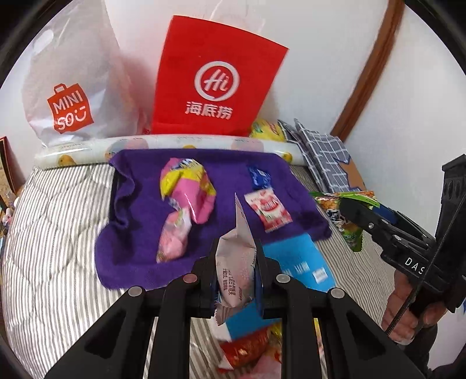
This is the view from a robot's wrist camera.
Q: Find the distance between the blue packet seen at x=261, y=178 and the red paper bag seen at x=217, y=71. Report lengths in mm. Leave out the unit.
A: 226
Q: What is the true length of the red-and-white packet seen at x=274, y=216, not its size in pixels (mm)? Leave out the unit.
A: 74
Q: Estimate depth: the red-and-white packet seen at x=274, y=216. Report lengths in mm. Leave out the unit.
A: 291
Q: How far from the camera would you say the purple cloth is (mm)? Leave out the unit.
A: 183
